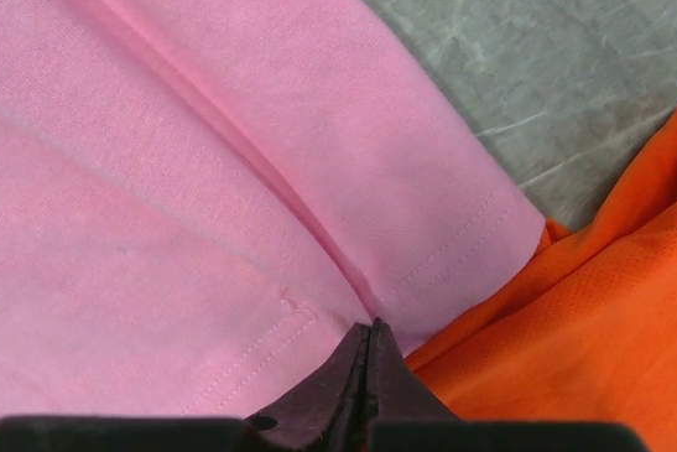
right shift needed to reach the orange t-shirt seen at column 603, row 348? Answer yes or no.
Answer:
yes
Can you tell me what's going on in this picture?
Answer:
Dark gripper fingers are at a piece of pink fabric, with orange fabric beside it on a scuffed grey surface.
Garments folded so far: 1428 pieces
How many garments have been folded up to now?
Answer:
1428 pieces
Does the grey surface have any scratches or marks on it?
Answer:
Yes, there are pale scratch-like lines on the grey surface.
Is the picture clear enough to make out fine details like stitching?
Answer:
Yes, it's a little soft, but lines of stitching can still be made out.
